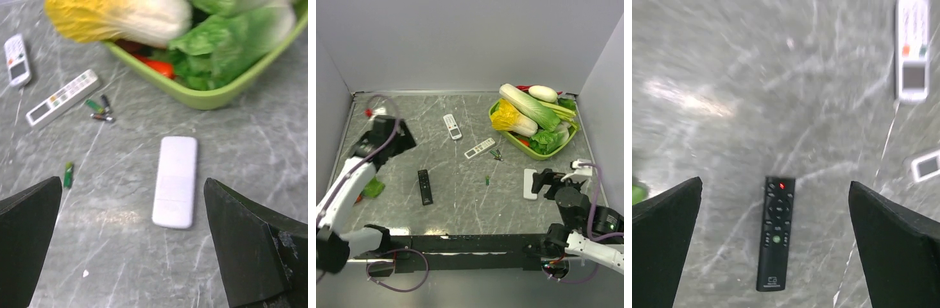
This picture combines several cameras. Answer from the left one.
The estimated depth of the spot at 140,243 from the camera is 0.35 metres.
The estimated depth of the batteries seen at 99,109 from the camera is 0.44 metres.
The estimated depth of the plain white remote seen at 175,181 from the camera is 0.36 metres.
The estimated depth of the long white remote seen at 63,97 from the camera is 0.45 metres.
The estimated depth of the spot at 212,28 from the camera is 0.33 metres.
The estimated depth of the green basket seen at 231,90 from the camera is 0.33 metres.
